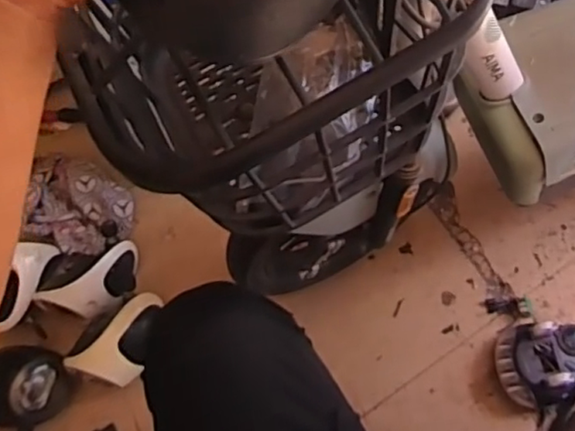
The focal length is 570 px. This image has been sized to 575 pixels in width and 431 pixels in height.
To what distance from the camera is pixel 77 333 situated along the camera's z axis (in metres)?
1.098

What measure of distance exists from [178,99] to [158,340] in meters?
0.237

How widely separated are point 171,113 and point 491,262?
640 millimetres

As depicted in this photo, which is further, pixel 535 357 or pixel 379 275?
pixel 379 275

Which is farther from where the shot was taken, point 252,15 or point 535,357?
point 535,357

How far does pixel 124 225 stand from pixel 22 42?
36.18 inches

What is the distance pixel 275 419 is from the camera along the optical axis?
1.801ft

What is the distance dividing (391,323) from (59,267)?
1.915ft

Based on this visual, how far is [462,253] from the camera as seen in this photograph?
1012mm

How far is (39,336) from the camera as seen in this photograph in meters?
1.099

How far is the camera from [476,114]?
2.587ft

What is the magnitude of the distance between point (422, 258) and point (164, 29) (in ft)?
2.691

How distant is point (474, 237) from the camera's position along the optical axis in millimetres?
1013

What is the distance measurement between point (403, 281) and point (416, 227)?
0.103 metres

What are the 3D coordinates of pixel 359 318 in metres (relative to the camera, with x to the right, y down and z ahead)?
(0.127, 0.165, 0.988)

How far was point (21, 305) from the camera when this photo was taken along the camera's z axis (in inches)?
42.62

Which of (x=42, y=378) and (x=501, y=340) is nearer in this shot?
(x=501, y=340)

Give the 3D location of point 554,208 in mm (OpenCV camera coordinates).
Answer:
(494, -8, 1001)

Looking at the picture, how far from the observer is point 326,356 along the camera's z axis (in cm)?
96.3

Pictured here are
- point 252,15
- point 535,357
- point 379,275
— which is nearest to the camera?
point 252,15

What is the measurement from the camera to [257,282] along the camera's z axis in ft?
2.866

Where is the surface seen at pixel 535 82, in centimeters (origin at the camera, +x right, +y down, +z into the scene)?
(33.7, -17.7, 71.3)

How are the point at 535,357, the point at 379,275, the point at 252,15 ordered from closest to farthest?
the point at 252,15 < the point at 535,357 < the point at 379,275
